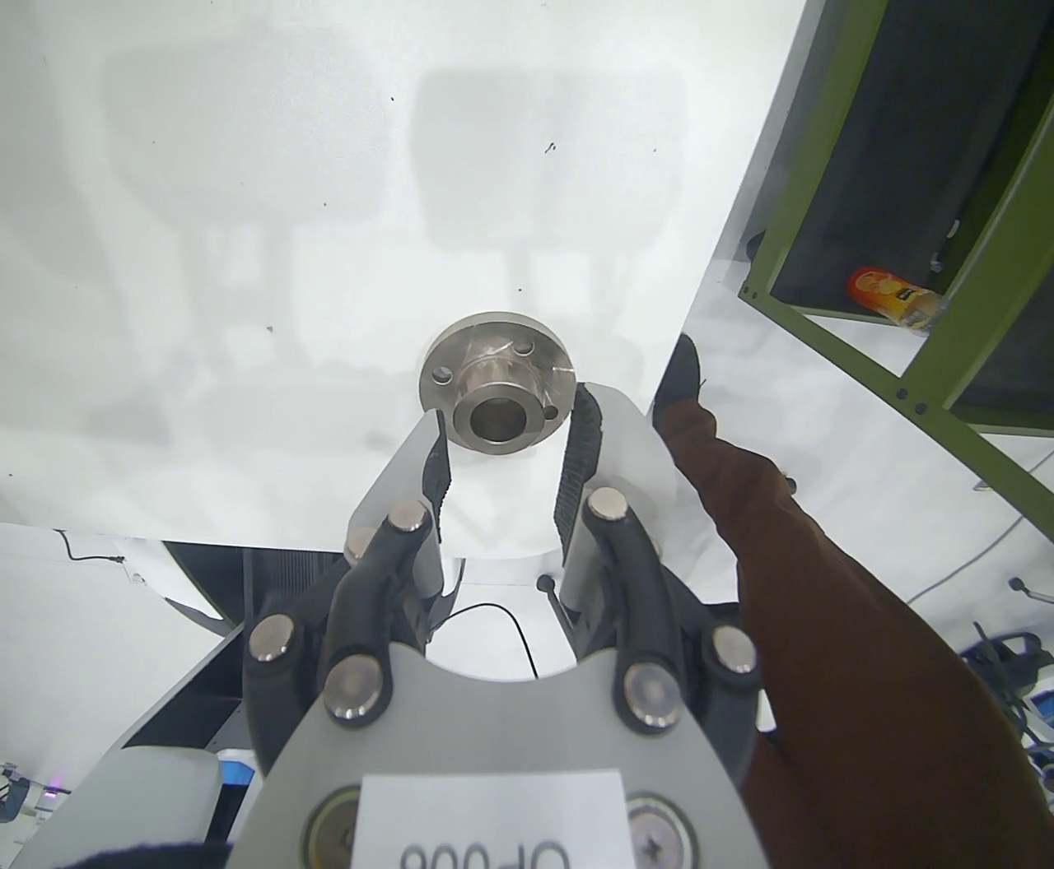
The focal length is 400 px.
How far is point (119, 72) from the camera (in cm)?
8.8
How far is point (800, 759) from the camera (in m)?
0.355
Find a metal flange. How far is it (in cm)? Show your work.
Pixel: (492, 345)
Edges: (450, 326), (544, 438)
Span in the image = sqrt((544 - 450)^2 + (438 - 326)^2) = 146 px
Real span ≈ 4.9 cm
Distance from the camera = focal length * real span / span in the image = 400 * 4.9 / 146 = 13.4 cm
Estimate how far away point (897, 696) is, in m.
0.330
